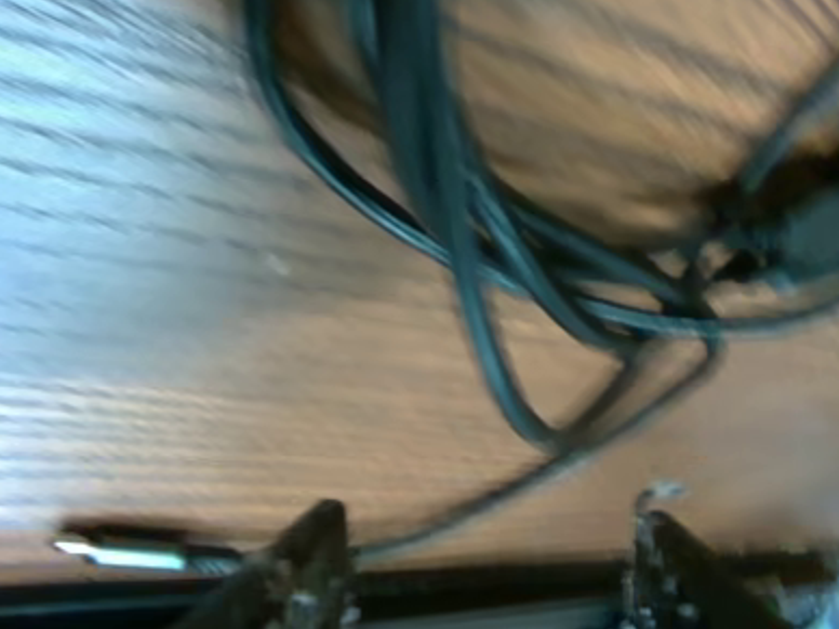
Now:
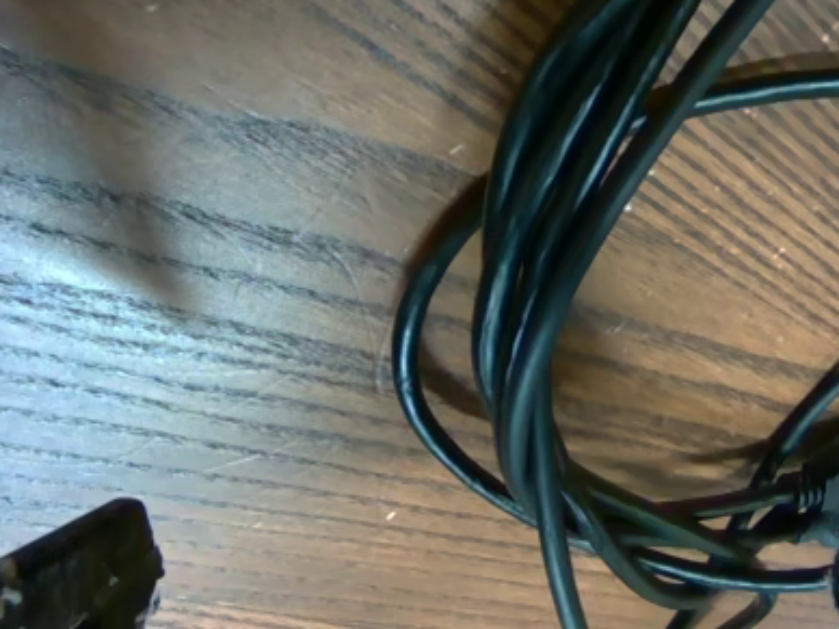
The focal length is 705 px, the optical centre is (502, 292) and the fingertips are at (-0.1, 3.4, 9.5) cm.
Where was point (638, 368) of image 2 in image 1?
[578, 74]
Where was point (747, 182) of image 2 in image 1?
out of view
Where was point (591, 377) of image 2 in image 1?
[521, 85]
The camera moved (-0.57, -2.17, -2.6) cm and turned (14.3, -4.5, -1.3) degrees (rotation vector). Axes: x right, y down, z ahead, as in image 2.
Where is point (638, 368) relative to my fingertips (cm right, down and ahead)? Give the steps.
Match in image 1: (578, 74)
Lens distortion: small
Without the rotation = (578, 74) rotated by (-14.3, 4.5, 1.3) degrees = (633, 257)
Parallax in y = 257 - 368 = -111 px
Pixels from centre = 257 - 292 = -35 px
Depth = (focal length · move down - pixels from centre · move ahead) / parallax = (705 · (-2.17) - (-35) · (-2.6)) / (-111) = (-1529.85 - 91) / (-111) = -1620.85 / (-111) = 14.6 cm
Right of the camera = (x - centre x) · depth / focal length = (638 - 502) · 14.6 / 705 = 2.8 cm
Down from the camera = (y - centre y) · depth / focal length = (368 - 292) · 14.6 / 705 = 1.6 cm
Offset = (right, down, depth) - fingertips = (2.8, 1.6, 14.6) - (-0.1, 3.4, 9.5) = (2.9, -1.8, 5.1) cm
Between the fingers? no
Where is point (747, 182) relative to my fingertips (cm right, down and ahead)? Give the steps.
Match in image 1: out of view, so can't triangulate
Depth by eye ≈ 12.6 cm
Right of the camera = (x - centre x) · depth / focal length = (747 - 502) · 12.6 / 705 = 4.4 cm
Down from the camera = (y - centre y) · depth / focal length = (182 - 292) · 12.6 / 705 = -2.0 cm
Offset = (right, down, depth) - fingertips = (4.4, -2.0, 12.6) - (-0.1, 3.4, 9.5) = (4.5, -5.4, 3.1) cm
Between the fingers? no
